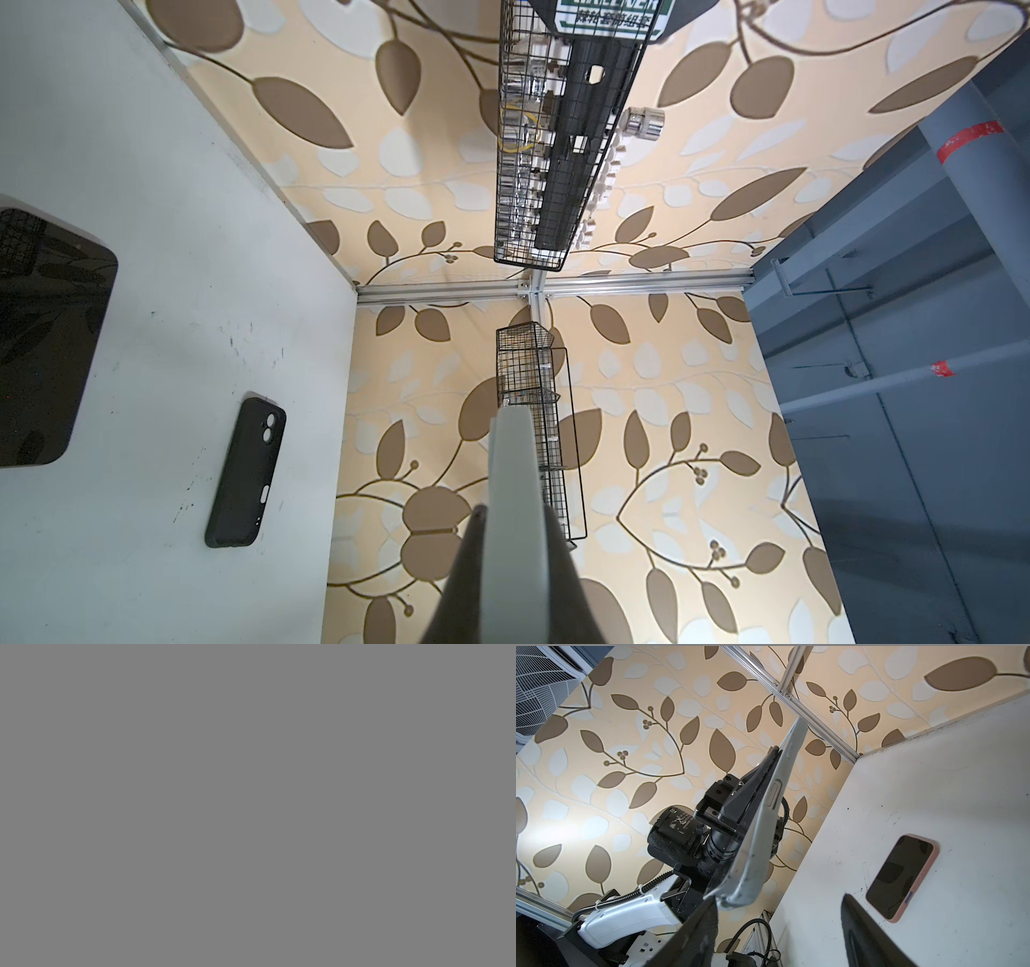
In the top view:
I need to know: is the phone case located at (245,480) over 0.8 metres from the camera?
no
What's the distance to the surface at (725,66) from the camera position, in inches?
roughly 16.9 inches
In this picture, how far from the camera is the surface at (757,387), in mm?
roughly 812 millimetres
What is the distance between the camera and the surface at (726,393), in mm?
roughly 804 millimetres
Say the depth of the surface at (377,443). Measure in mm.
roughly 751 millimetres
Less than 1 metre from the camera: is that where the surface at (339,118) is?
yes
